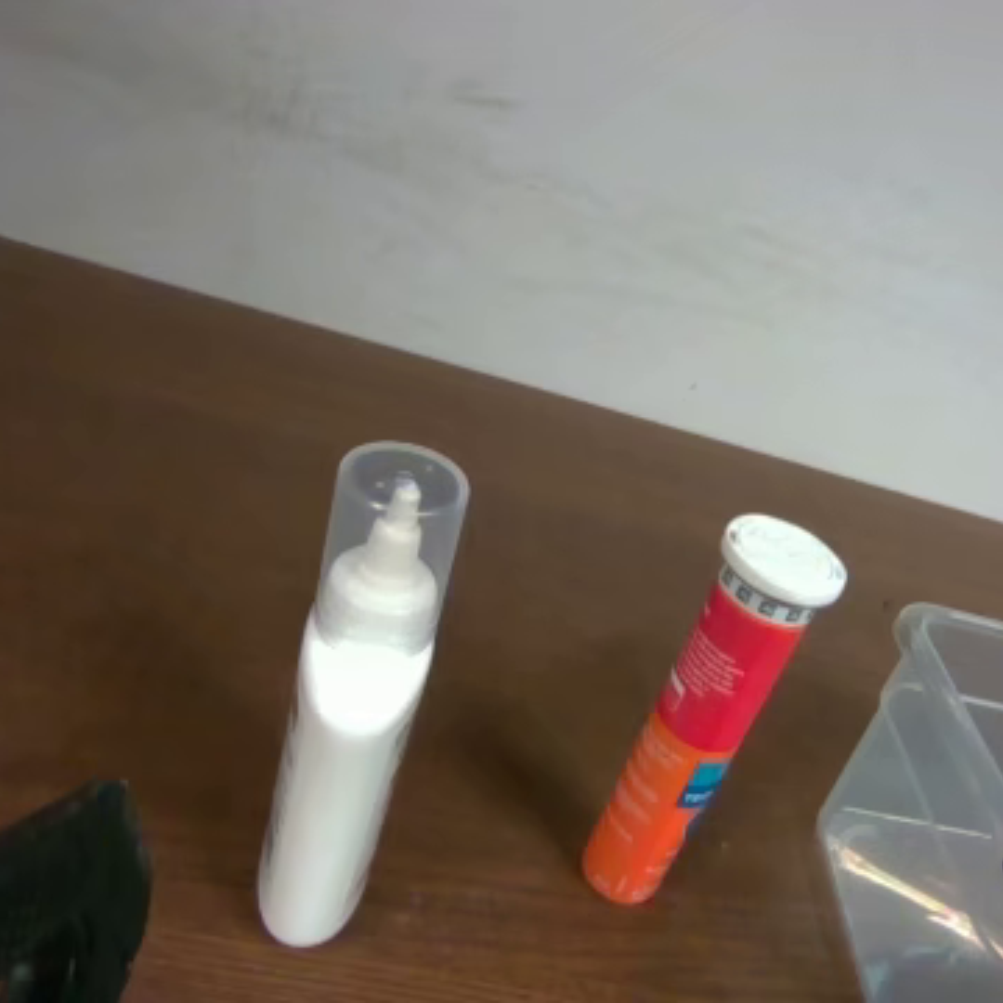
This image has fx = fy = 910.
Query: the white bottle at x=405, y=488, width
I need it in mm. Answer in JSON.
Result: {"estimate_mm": 26}
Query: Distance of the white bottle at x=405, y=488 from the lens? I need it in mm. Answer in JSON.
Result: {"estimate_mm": 201}
